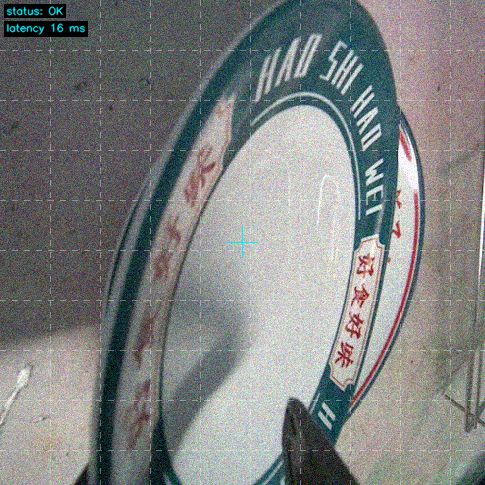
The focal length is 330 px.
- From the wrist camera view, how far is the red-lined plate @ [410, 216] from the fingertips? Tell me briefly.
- Looks like 15.1 centimeters.
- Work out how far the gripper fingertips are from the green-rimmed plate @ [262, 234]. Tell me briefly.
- Around 6.2 centimeters, I'd say.
